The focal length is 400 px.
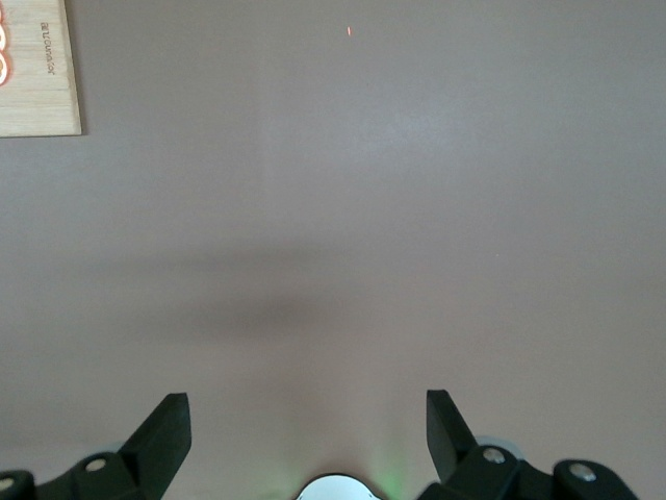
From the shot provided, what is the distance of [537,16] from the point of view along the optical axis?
0.586 metres

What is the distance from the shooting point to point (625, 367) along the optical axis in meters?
0.683

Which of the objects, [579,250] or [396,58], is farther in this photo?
[579,250]

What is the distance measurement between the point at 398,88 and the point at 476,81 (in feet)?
0.387

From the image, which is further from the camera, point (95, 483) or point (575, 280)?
point (575, 280)

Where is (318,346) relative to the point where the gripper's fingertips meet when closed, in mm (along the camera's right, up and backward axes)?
(-17, -99, -513)

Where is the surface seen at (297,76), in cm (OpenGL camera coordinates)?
(-5.7, 26.2, -60.1)

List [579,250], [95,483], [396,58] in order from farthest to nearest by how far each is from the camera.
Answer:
1. [579,250]
2. [396,58]
3. [95,483]

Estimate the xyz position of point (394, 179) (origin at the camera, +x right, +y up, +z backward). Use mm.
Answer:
(93, 112, -628)

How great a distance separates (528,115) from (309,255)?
40.1 cm

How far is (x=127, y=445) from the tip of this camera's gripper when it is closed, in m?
0.069

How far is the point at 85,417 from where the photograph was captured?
69.9cm

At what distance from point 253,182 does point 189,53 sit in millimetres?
210

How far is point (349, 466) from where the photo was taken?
2.352 feet

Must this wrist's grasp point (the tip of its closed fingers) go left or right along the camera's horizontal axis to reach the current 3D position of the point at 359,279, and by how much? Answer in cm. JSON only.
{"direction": "right", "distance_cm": 5.0}

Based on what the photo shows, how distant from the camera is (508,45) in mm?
593

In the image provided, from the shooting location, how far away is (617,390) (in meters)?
0.690

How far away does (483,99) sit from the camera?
1.991 feet

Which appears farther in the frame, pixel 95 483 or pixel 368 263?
pixel 368 263

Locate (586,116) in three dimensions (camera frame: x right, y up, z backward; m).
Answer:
(0.384, 0.207, -0.611)

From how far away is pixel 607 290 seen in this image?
0.659 meters

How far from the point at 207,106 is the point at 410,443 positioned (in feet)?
2.149

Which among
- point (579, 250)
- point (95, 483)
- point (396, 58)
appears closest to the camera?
point (95, 483)

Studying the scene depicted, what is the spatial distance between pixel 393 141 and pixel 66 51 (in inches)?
19.85

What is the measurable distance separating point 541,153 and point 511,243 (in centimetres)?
14.5

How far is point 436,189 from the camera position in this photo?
24.82 inches

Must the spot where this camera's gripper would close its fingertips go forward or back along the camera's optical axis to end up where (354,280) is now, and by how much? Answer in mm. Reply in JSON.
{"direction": "forward", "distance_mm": 492}
